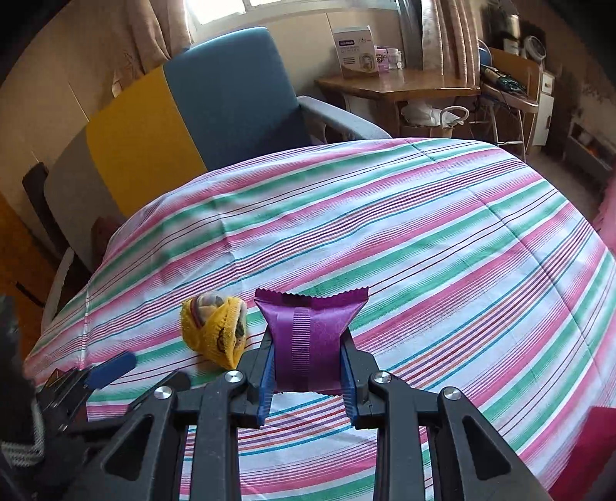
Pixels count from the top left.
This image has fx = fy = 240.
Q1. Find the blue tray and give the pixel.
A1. I can't see the blue tray here.

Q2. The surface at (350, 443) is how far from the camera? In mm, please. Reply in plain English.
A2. The surface at (350, 443) sits about 144 millimetres away.

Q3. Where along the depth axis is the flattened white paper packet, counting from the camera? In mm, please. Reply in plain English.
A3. The camera can't see the flattened white paper packet from here.

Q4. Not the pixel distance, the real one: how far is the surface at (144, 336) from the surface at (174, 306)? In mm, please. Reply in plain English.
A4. Somewhere around 62 millimetres.

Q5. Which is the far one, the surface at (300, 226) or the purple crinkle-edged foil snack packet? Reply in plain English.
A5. The surface at (300, 226) is farther.

